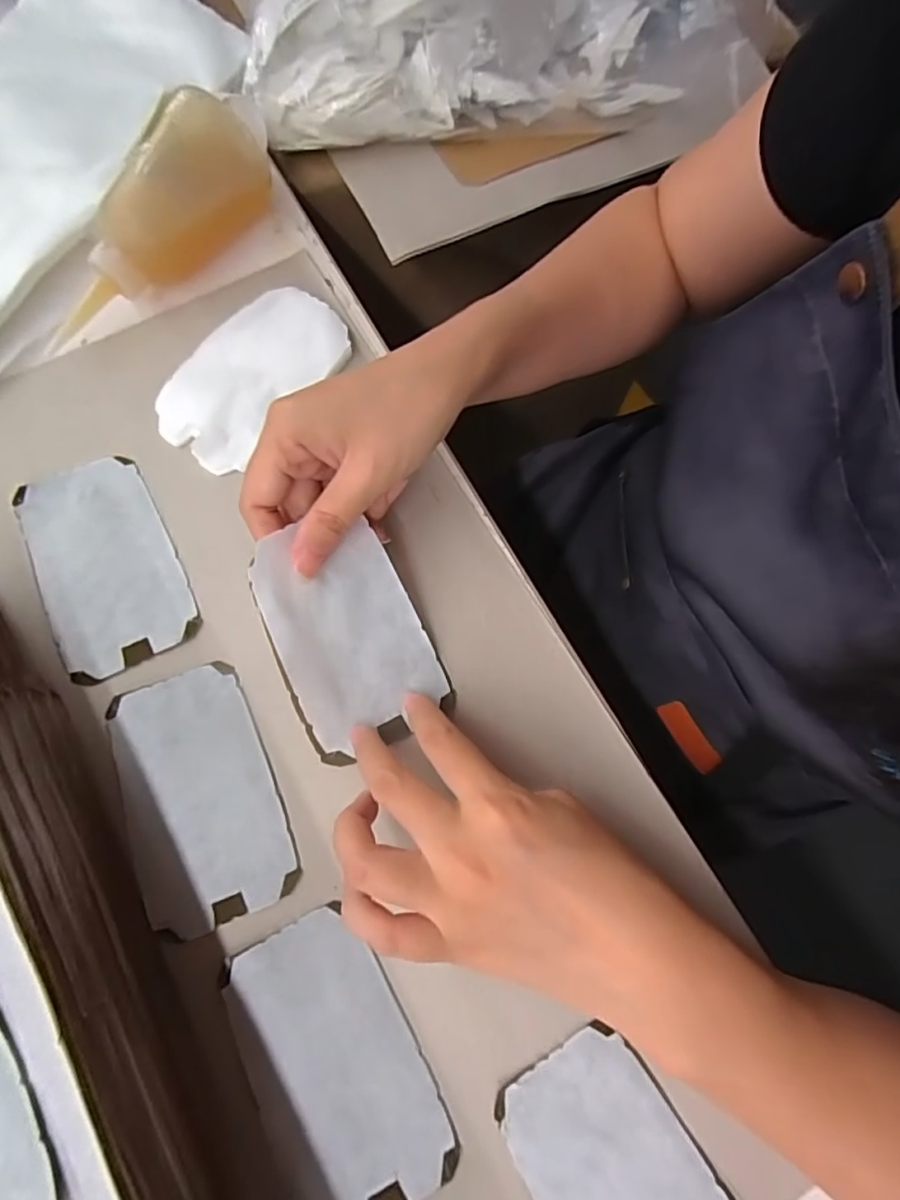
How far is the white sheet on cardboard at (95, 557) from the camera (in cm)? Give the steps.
Endpoints: (52, 474), (118, 674)
Physical span ≈ 11.5 cm
Span in pixels = sqrt((118 - 52)^2 + (674 - 474)^2) = 211 px
Focal length ≈ 580 px
Depth = focal length * physical span / span in pixels = 580 * 11.5 / 211 = 31.6 cm
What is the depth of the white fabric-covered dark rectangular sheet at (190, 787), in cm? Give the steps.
Endpoints: (132, 692), (211, 931)
Physical span ≈ 12.4 cm
Span in pixels = sqrt((211 - 132)^2 + (931 - 692)^2) = 252 px
Depth = focal length * physical span / span in pixels = 580 * 12.4 / 252 = 28.5 cm
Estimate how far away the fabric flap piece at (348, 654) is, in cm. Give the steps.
Endpoints: (289, 525), (388, 723)
Physical span ≈ 10.9 cm
Span in pixels = sqrt((388 - 289)^2 + (723 - 525)^2) = 221 px
Depth = focal length * physical span / span in pixels = 580 * 10.9 / 221 = 28.6 cm
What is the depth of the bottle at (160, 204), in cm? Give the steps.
Endpoints: (204, 90), (50, 353)
Physical span ≈ 17.6 cm
Span in pixels = sqrt((204 - 50)^2 + (353 - 90)^2) = 305 px
Depth = focal length * physical span / span in pixels = 580 * 17.6 / 305 = 33.5 cm
